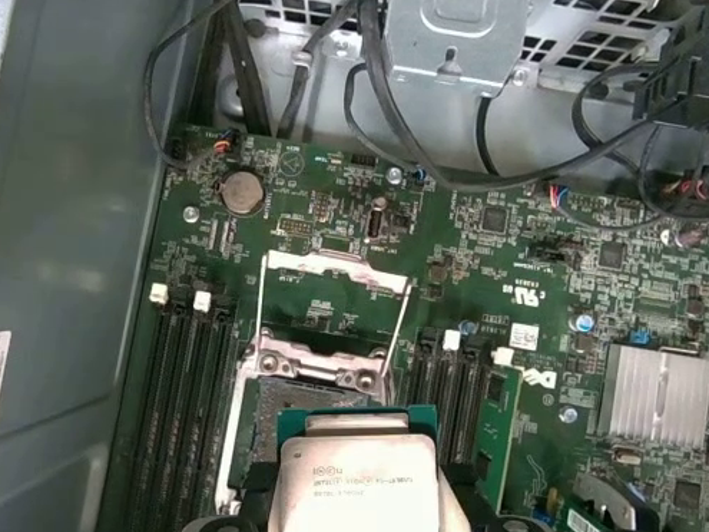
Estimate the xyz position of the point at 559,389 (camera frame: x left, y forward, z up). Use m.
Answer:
(-0.097, 0.274, -0.059)

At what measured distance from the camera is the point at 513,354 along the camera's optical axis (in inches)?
10.12

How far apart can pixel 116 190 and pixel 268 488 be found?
14.6 cm

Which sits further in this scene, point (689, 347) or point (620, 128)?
point (620, 128)

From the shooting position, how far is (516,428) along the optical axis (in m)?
0.273

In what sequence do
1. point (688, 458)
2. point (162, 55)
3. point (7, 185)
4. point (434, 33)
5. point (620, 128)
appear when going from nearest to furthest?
point (7, 185) < point (434, 33) < point (162, 55) < point (688, 458) < point (620, 128)

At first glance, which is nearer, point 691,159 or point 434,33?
point 434,33

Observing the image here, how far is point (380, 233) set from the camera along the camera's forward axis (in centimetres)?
27.6

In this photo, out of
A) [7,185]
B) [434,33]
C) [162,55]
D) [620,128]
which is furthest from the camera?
[620,128]

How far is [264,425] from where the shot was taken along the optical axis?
0.266 meters

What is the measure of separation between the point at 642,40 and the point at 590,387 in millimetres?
159

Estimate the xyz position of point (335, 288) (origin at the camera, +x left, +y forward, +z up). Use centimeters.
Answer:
(0.9, 27.4, -1.1)

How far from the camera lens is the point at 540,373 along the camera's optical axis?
274mm

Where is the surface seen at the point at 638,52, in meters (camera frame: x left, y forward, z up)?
(-0.129, 0.263, 0.097)

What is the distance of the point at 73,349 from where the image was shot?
0.214 m

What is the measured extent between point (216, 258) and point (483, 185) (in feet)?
0.432

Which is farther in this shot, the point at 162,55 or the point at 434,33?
the point at 162,55

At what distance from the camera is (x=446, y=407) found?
0.882ft

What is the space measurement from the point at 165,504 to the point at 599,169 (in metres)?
0.270

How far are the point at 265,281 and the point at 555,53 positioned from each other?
0.178 meters

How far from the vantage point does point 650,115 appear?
231 millimetres

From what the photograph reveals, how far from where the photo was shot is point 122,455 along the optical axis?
26.5 centimetres

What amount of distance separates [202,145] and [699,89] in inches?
8.28
